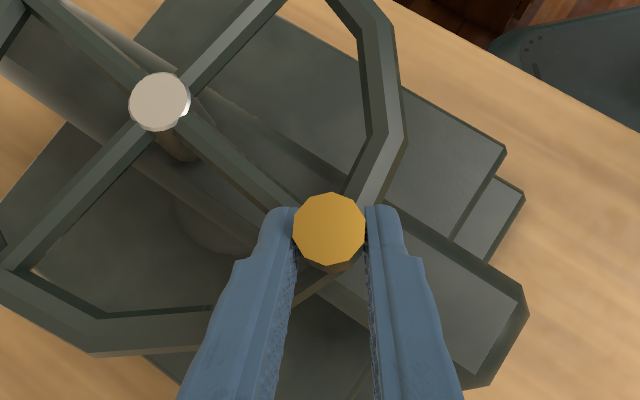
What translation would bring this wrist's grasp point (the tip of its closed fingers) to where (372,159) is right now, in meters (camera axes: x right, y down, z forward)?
(0.017, -0.026, 0.024)

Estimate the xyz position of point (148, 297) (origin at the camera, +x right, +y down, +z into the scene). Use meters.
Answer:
(-0.121, 0.069, 0.336)

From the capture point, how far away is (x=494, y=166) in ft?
1.124

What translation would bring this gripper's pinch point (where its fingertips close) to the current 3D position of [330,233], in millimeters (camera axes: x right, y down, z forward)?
(-1, 0, -29)

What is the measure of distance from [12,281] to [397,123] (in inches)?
6.62

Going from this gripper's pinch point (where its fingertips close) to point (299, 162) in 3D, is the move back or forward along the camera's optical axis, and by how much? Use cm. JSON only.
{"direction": "forward", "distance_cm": 7.7}

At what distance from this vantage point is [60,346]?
16.74 inches

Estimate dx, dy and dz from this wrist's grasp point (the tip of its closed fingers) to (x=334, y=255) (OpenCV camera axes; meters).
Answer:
(0.000, 0.006, -0.030)

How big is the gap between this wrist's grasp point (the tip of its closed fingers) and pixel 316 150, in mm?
191

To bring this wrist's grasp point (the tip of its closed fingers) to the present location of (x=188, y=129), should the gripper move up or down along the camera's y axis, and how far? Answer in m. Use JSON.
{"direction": "up", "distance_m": 0.040}

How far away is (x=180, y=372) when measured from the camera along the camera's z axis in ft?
1.059

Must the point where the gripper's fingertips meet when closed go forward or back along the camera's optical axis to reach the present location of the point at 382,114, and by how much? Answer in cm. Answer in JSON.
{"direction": "forward", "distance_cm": 2.8}

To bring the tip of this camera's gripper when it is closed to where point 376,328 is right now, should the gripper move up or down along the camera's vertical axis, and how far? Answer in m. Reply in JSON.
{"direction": "down", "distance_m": 0.018}

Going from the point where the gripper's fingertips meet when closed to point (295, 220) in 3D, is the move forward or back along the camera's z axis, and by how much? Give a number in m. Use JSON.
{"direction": "back", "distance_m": 0.027}

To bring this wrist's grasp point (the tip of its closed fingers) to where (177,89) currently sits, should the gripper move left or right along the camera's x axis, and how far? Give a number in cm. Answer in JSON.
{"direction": "left", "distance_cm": 6.6}

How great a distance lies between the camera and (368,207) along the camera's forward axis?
0.161 meters

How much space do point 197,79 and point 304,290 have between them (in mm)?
103

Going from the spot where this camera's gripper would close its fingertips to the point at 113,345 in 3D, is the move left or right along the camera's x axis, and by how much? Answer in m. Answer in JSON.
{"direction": "left", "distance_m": 0.084}

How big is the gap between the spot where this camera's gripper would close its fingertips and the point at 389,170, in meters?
0.041

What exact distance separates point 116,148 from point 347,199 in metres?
0.115
